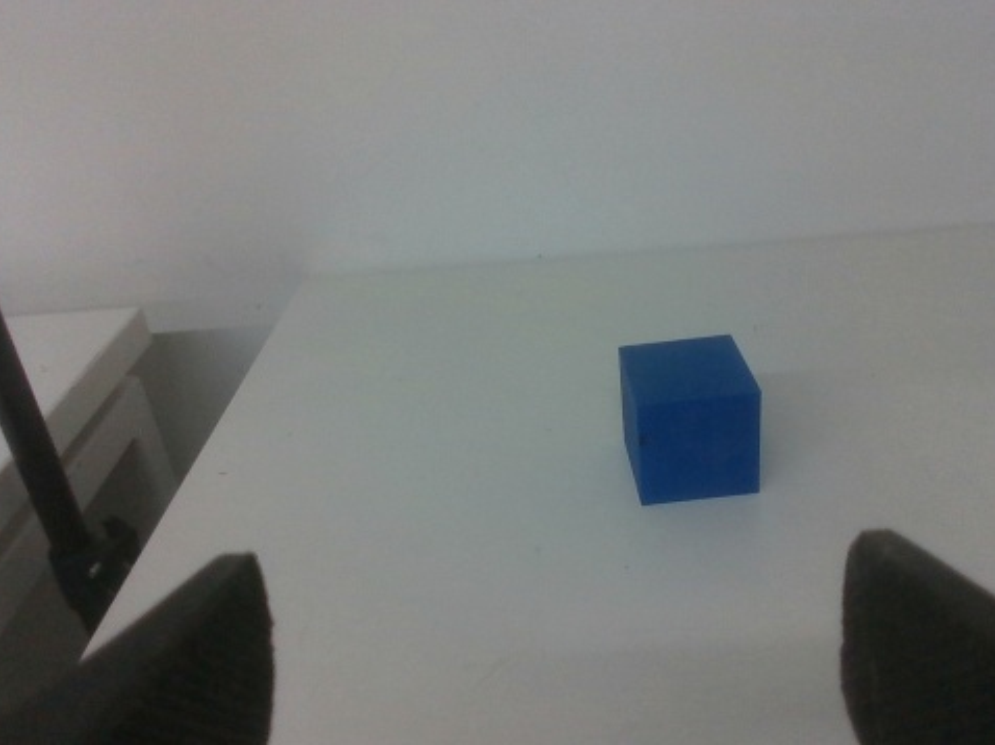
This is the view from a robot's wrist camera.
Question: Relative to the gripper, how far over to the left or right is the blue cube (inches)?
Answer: Right: 2.3 inches.

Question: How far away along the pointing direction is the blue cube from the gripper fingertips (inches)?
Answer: About 9.9 inches.

